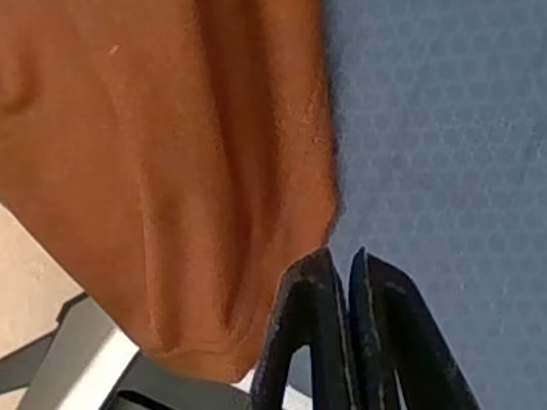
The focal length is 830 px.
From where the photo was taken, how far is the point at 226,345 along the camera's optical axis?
337 mm

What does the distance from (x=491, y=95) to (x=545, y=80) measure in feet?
0.060

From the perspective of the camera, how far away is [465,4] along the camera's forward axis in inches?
11.44

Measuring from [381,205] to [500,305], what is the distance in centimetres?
5.7

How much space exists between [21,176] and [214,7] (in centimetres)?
12.1

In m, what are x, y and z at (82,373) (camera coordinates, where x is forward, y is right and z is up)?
(0.731, -0.172, -0.152)

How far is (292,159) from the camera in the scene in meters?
0.314

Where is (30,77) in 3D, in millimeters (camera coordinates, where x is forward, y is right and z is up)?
(335, -97, 50)

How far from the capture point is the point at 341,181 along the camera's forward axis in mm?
315

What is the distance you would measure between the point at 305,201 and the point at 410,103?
0.053 meters

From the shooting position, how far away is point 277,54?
305 millimetres

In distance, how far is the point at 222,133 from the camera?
0.297 m

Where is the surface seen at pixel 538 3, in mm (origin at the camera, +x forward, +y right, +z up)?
(282, 88, 66)

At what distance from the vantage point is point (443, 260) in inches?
11.94

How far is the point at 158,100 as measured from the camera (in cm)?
29.0

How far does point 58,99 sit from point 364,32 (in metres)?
0.123

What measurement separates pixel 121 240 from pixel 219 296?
0.056 metres

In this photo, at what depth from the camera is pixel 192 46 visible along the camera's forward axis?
0.926ft
